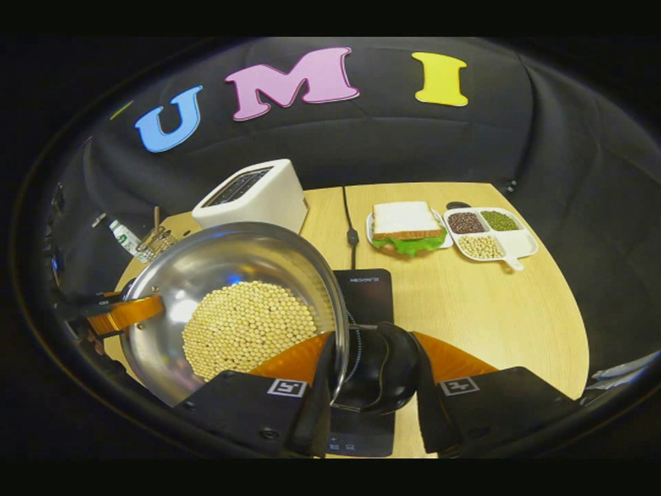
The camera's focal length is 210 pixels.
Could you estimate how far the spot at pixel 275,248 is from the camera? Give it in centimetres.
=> Its depth is about 19.5 centimetres.
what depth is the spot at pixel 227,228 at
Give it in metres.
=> The spot at pixel 227,228 sits about 0.204 metres away.
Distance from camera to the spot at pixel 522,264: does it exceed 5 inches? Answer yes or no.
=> yes
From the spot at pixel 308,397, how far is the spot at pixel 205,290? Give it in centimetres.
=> About 22.2 centimetres.
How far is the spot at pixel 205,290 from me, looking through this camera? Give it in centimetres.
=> Somewhere near 22.1 centimetres.
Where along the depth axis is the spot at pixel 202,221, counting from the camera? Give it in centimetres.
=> That's 26.9 centimetres.
